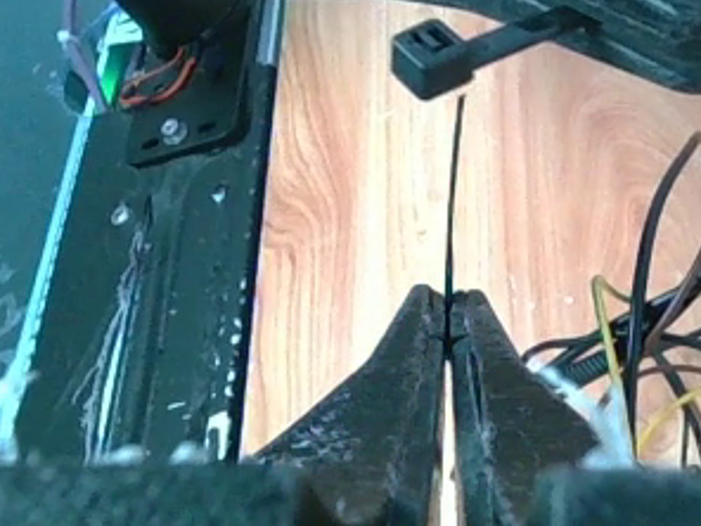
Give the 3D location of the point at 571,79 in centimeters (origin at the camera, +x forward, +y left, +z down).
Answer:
(39.3, -9.7, -8.1)

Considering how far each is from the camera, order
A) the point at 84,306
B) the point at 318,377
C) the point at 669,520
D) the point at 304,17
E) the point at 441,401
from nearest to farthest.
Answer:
1. the point at 669,520
2. the point at 441,401
3. the point at 318,377
4. the point at 84,306
5. the point at 304,17

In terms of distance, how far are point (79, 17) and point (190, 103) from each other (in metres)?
0.166

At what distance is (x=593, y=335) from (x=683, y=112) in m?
0.102

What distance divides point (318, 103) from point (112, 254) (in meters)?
0.128

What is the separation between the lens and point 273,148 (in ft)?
1.508

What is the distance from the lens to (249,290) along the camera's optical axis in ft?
1.396

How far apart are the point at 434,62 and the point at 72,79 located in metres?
0.514

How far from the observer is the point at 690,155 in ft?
1.134

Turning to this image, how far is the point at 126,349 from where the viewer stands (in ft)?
1.448

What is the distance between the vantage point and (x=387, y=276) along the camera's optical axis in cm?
38.9

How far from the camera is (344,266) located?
1.319ft

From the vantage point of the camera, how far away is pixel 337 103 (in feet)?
1.492

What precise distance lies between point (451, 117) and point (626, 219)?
4.09 inches

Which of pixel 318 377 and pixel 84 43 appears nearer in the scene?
pixel 318 377

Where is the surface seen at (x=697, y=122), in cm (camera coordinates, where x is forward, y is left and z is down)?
(35.3, -13.9, -5.6)

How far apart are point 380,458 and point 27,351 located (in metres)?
0.421

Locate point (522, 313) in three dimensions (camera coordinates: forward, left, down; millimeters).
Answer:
(349, -66, 19)

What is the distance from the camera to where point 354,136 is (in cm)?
43.8

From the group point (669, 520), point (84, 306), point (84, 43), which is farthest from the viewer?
point (84, 43)

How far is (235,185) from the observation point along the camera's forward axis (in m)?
0.463

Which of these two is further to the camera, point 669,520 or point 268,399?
point 268,399

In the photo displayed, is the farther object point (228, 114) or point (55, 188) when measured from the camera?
point (55, 188)
